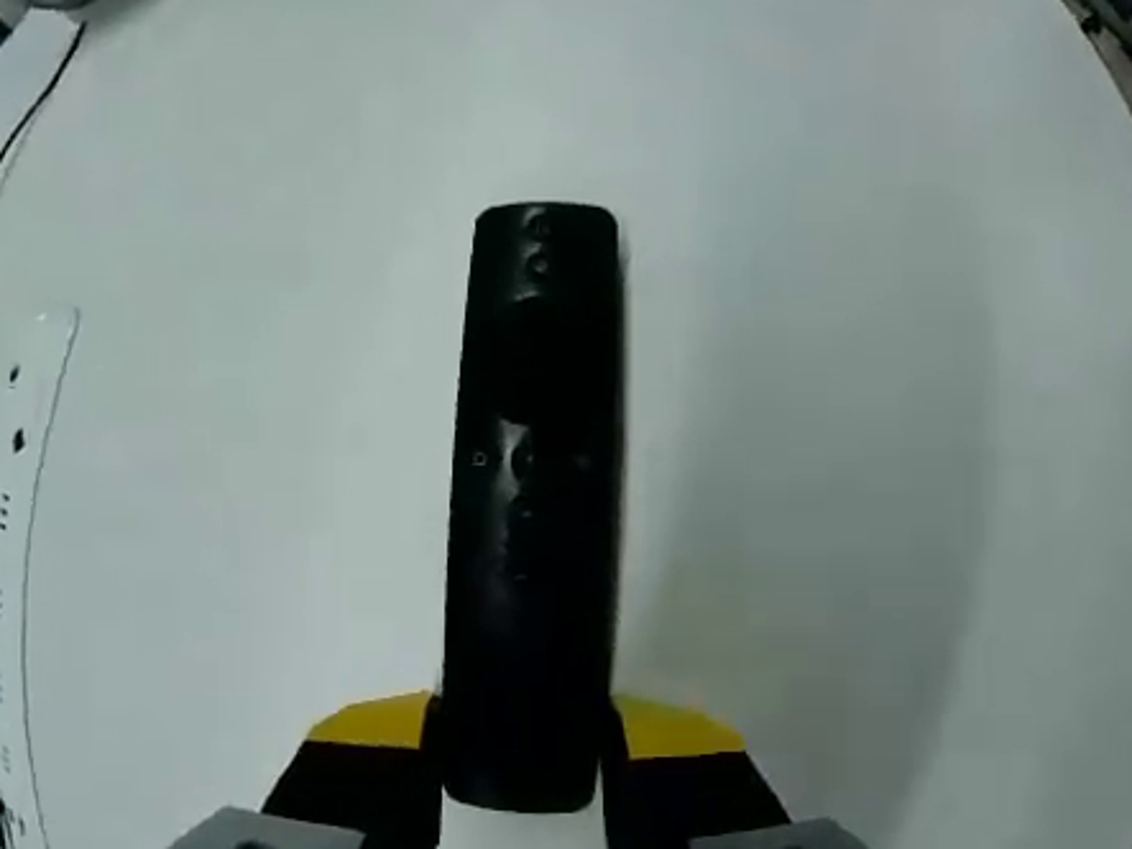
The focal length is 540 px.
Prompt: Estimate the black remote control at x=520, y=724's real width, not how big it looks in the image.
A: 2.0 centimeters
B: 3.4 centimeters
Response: B

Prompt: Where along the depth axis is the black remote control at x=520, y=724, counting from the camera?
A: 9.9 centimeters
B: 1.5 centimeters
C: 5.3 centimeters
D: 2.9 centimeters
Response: A

